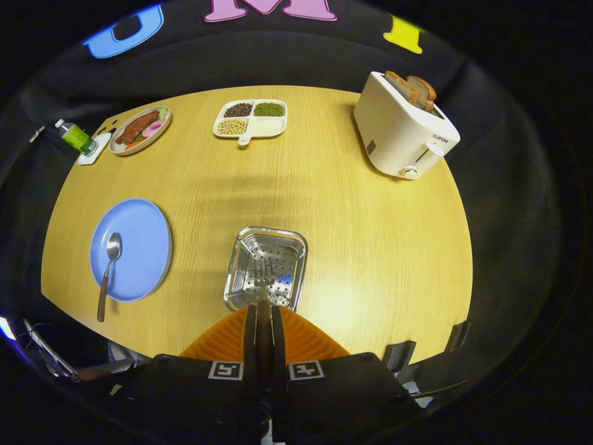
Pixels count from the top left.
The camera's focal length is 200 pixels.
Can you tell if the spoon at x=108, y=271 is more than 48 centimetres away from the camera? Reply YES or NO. NO
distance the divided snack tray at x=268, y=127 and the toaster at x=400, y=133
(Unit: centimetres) Around 27.0 centimetres.
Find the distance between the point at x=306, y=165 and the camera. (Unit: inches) I'd say 14.1 inches.
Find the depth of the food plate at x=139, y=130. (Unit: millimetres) That's 374 millimetres.
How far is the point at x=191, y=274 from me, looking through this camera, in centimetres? 27.9 centimetres from the camera.
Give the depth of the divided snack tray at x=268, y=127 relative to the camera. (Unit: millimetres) Roughly 387 millimetres from the viewpoint.
